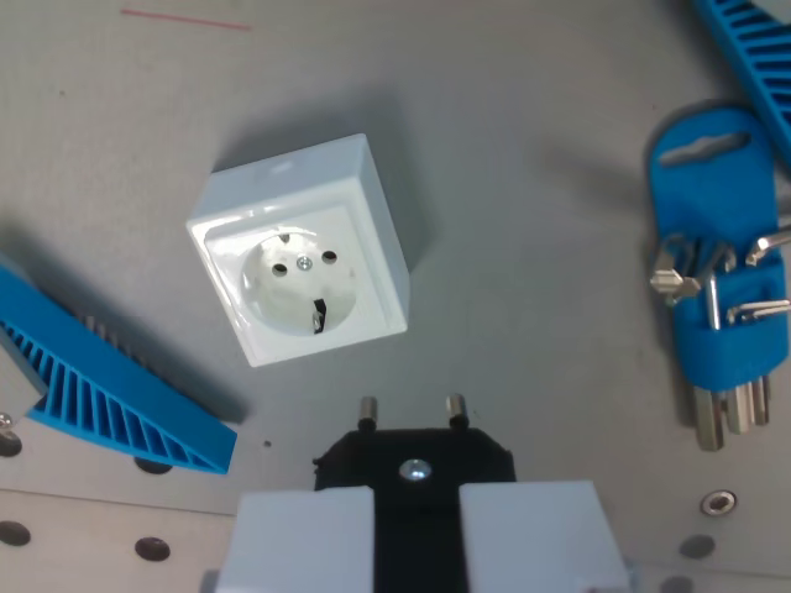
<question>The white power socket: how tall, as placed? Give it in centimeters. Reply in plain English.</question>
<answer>The white power socket stands 5.2 cm high.</answer>
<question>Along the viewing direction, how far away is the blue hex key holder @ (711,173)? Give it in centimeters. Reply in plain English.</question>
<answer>From where the picture was taken, the blue hex key holder @ (711,173) is about 28.5 cm away.</answer>
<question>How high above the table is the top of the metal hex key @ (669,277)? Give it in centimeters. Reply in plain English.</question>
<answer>Measured up from the table, the highest point of the metal hex key @ (669,277) is at 5.3 cm.</answer>
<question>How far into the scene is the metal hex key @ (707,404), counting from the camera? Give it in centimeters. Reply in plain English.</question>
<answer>The distance from the camera to the metal hex key @ (707,404) is 32.4 cm.</answer>
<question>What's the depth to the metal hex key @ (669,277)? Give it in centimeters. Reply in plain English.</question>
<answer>The depth of the metal hex key @ (669,277) is 25.3 cm.</answer>
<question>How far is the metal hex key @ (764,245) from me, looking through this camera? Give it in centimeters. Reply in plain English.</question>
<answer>Looking through the camera, the metal hex key @ (764,245) is about 29.1 cm away.</answer>
